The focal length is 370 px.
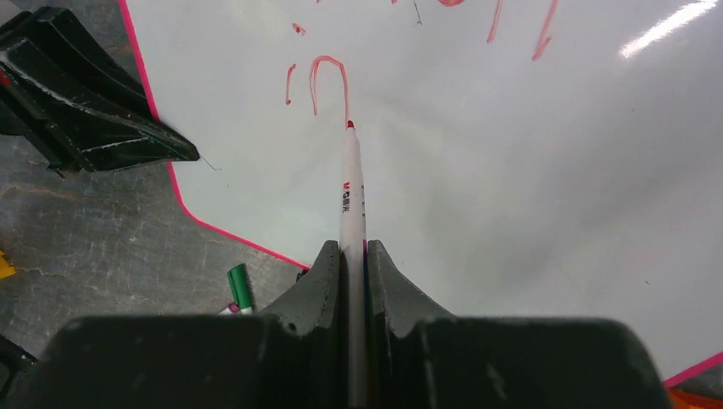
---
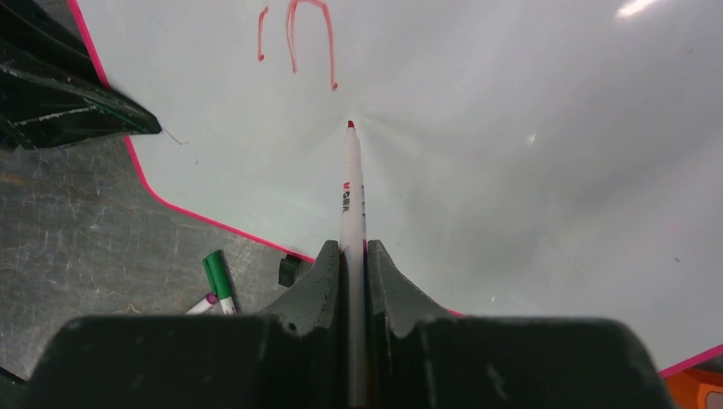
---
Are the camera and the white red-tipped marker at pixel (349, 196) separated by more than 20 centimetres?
Nope
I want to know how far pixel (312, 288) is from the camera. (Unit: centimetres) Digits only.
9.3
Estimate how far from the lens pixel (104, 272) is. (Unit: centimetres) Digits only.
33.5
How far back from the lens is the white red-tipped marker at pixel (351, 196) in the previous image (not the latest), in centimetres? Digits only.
14.8
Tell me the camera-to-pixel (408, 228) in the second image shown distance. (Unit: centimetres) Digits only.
23.8
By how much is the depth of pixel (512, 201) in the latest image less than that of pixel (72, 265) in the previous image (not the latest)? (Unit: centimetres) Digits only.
18.5
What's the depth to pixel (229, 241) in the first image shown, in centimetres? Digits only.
36.4
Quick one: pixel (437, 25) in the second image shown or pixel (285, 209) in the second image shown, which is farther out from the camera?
pixel (285, 209) in the second image shown
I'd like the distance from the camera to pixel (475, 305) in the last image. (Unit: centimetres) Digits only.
26.9
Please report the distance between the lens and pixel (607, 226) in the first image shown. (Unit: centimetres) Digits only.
20.0
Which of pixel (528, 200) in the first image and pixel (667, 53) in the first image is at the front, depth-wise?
pixel (667, 53) in the first image
